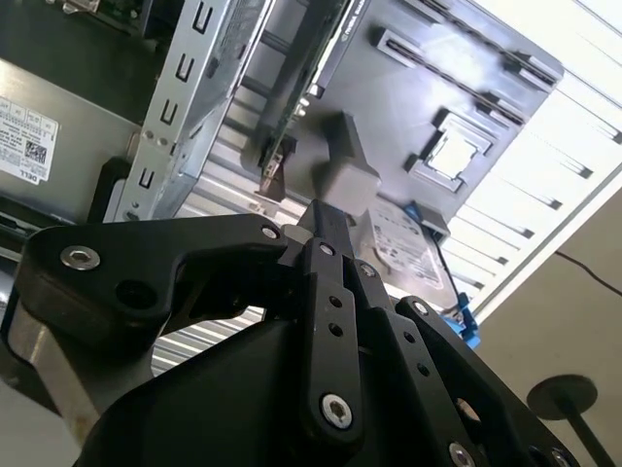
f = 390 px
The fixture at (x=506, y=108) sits 0.313 metres from the camera.
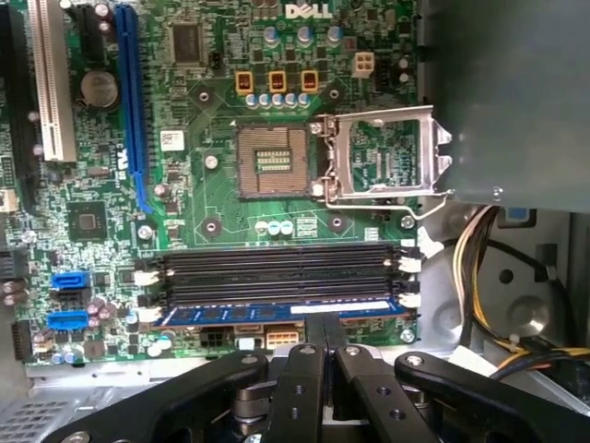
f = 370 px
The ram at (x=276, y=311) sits 0.204 metres from the camera.
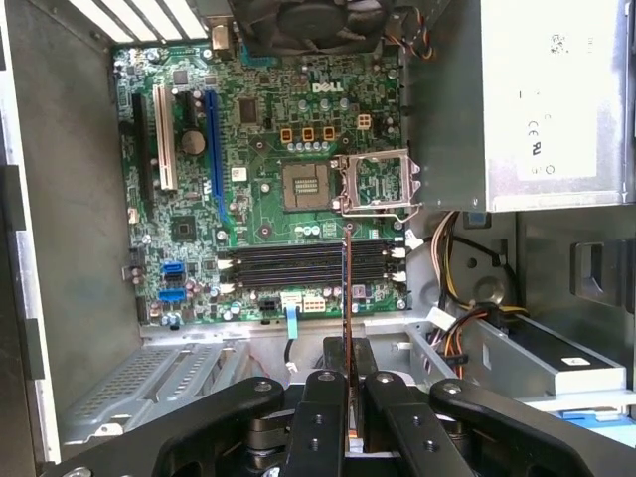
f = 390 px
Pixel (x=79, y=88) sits 0.286 metres from the camera.
